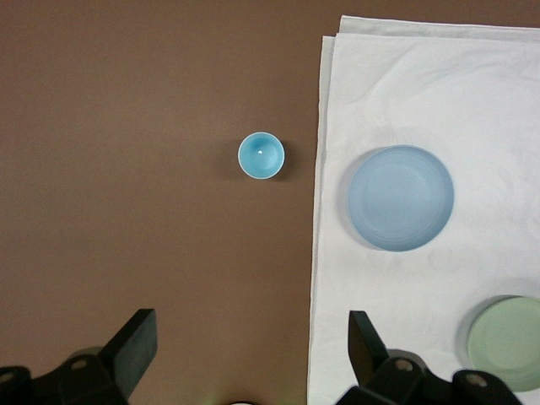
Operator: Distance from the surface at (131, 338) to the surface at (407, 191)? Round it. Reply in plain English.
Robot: The surface at (407, 191) and the surface at (131, 338) are 0.58 metres apart.
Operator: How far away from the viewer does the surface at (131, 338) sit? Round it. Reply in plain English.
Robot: Judging by eye, the surface at (131, 338) is 0.12 metres from the camera.
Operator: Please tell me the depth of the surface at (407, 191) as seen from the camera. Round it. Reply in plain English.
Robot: From the lens, the surface at (407, 191) is about 0.61 metres away.
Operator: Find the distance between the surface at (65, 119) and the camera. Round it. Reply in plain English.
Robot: The estimated depth of the surface at (65, 119) from the camera is 0.62 metres.
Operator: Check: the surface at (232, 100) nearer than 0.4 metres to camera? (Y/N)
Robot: N
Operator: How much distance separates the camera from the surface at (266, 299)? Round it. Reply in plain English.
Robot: The distance between the lens and the surface at (266, 299) is 0.65 metres.
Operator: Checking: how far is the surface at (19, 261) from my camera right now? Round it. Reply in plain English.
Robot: The camera is separated from the surface at (19, 261) by 0.65 metres.
